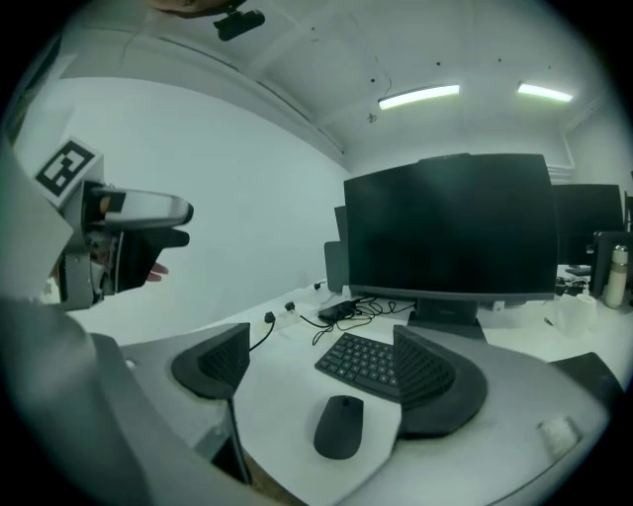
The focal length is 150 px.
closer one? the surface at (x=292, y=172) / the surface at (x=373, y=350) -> The surface at (x=373, y=350)
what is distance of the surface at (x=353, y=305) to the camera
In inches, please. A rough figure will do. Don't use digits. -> Twenty inches
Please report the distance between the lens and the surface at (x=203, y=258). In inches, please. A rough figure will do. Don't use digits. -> Thirty-seven inches
